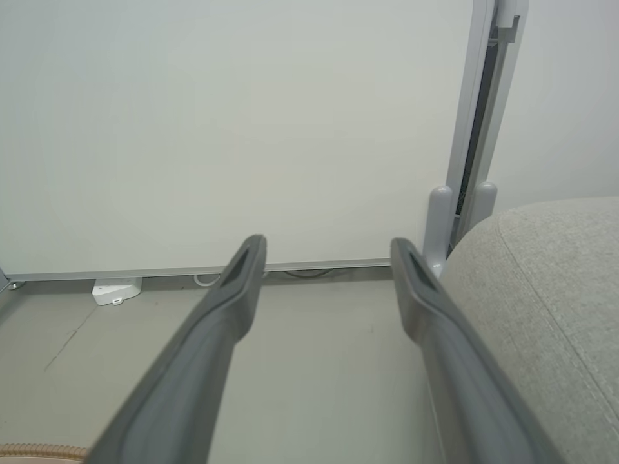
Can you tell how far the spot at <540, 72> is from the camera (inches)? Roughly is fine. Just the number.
17
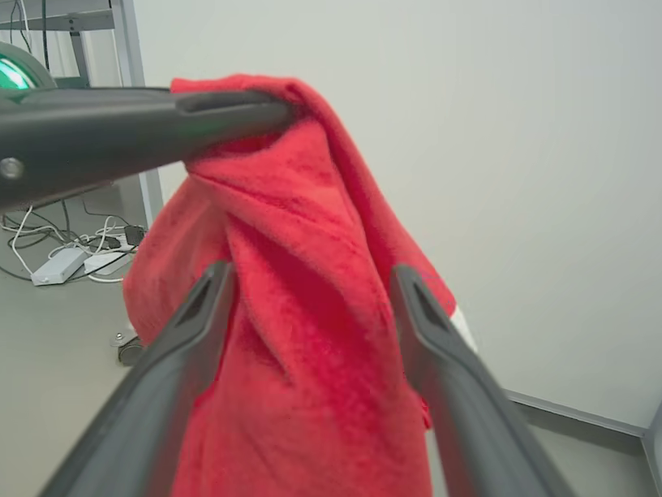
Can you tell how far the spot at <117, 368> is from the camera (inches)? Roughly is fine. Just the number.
32
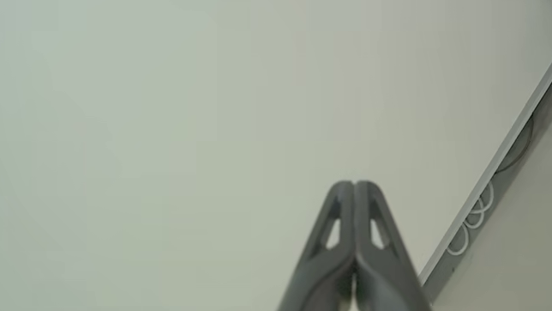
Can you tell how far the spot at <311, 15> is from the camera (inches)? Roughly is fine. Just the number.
25
